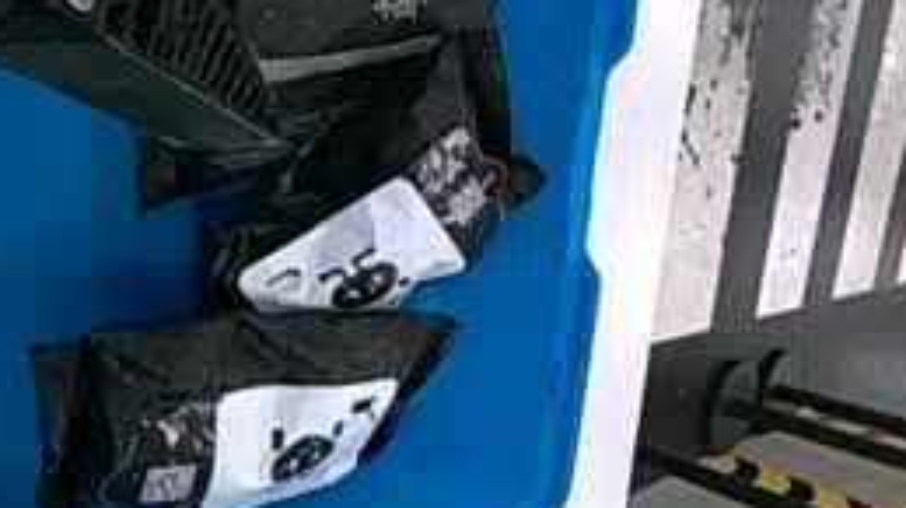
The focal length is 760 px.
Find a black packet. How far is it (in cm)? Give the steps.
Location: (222, 411)
Edge pixels: (45, 450), (409, 398)
Size in the image = √((409 − 45)² + (450 − 398)²) = 368 px
True size ≈ 11.5 cm
Distance from the camera = focal length × true size / size in the image = 760 × 11.5 / 368 = 23.8 cm
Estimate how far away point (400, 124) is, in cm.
23.5
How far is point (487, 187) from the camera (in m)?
0.26
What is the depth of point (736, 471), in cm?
249.6
